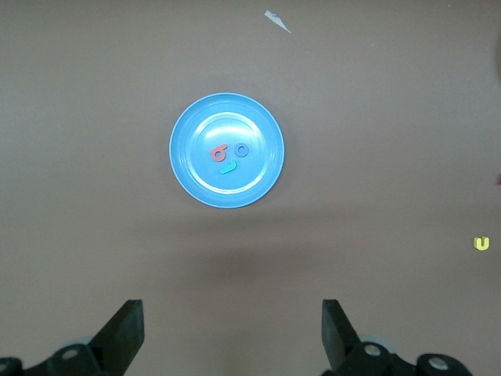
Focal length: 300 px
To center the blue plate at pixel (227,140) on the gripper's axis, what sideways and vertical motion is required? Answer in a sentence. In its own frame, the gripper should go toward the blue plate by 0.036 m left and 0.119 m up.
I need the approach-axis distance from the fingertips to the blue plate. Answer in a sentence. Depth-wise, along the approach, the blue plate lies in front of the fingers by 0.384 m.
